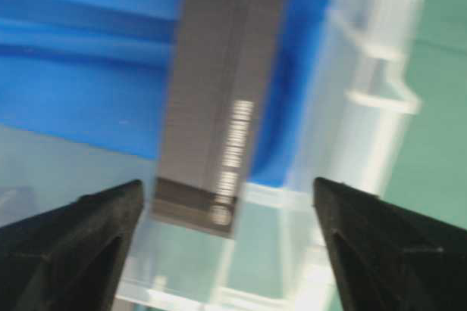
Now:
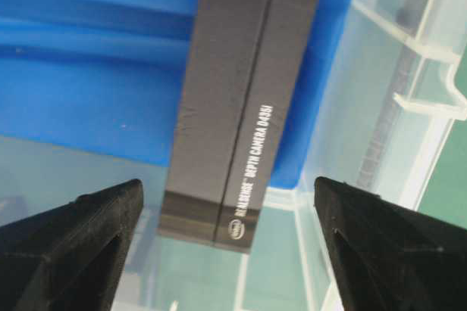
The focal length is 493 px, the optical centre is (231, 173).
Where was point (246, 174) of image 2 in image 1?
[227, 163]
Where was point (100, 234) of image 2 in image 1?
on the gripper
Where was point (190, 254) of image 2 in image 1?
[179, 240]
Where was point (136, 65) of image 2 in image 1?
[135, 70]
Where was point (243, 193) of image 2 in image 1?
[225, 181]
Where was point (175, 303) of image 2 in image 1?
[164, 278]
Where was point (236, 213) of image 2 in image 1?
[219, 200]
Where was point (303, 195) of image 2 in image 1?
[289, 191]
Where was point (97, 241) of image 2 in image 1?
on the gripper
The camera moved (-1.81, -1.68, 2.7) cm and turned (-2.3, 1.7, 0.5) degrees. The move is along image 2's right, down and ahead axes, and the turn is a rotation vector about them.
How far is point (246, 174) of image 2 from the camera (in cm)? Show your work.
Match in image 1: (227, 163)
Lens distortion: small
Corrected for the turn = (227, 163) rotated by (2.3, -1.7, -0.5) degrees = (212, 143)
Shift in x = 212 − 246 = -34 px
Pixels from centre = 212 − 231 = -19 px
Depth = (focal length × move right − pixels from centre × move ahead) / shift = (493 × (-1.81) − (-19) × 2.7) / (-34) = (-892.33 − (-51.3)) / (-34) = -841.03 / (-34) = 24.7 cm
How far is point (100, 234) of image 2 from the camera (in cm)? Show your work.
Match in image 1: it moves with the camera, so can't triangulate
Depth ≈ 12.6 cm
